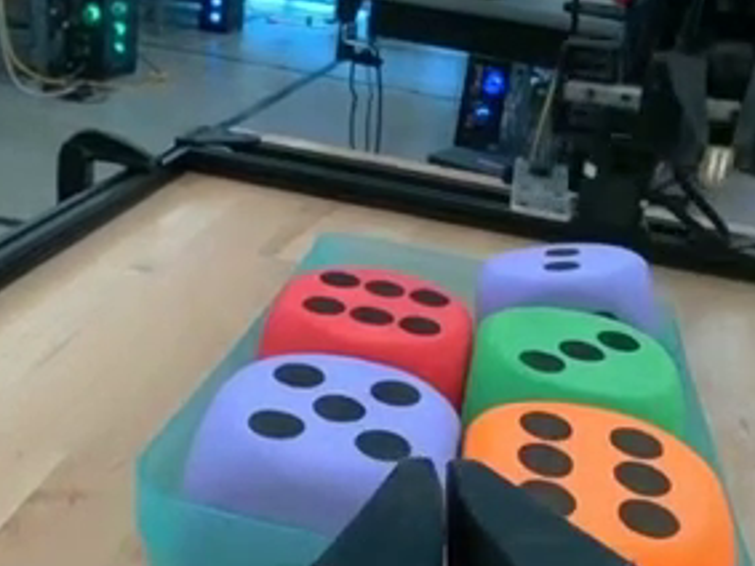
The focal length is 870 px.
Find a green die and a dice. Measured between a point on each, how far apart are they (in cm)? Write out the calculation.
Green die: pixel (553, 353), depth ≈ 32.8 cm
Dice: pixel (617, 476), depth ≈ 26.2 cm
Offset in the image plane ≈ 3.6 cm
Depth offset = 32.8 − 26.2 = 6.6 cm
Distance = √(offset in the image plane² + depth offset²) = √(3.6² + 6.6²) = 7.5 cm
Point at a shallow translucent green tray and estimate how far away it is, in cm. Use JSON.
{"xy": [228, 559], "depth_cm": 25.8}
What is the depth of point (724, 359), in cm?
56.4
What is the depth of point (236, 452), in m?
0.259
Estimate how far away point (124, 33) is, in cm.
444.6
